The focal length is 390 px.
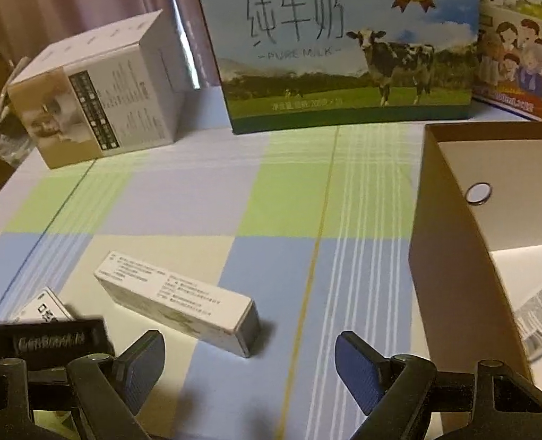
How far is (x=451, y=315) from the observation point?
18.4 cm

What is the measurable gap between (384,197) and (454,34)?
18.7 centimetres

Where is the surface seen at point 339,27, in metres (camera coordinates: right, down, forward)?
(0.067, -0.185, 0.345)

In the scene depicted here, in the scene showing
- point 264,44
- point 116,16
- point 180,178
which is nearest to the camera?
point 264,44

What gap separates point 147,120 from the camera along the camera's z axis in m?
0.424

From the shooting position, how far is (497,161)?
8.57 inches

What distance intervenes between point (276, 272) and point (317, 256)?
3.4 cm

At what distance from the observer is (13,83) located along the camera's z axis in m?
0.374

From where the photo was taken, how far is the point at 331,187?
1.172 feet

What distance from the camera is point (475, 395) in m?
0.069

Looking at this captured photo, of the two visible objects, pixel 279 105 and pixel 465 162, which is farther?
pixel 279 105

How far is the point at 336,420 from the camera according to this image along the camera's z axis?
21.2 cm

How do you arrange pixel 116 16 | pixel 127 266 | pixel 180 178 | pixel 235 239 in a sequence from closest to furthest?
1. pixel 127 266
2. pixel 235 239
3. pixel 180 178
4. pixel 116 16

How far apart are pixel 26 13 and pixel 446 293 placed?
1.682 metres

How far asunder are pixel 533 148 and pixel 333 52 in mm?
221

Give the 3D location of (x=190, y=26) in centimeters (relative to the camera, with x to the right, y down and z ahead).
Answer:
(-26.3, -66.4, 122.1)

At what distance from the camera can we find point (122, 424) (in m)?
0.062

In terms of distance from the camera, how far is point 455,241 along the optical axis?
0.570 ft

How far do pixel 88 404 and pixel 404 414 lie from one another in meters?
0.063

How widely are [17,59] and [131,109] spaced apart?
4.589 ft

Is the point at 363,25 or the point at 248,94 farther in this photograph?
the point at 248,94

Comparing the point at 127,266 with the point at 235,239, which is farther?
the point at 235,239

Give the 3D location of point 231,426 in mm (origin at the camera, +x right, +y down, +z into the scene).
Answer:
(-23, 126, 218)
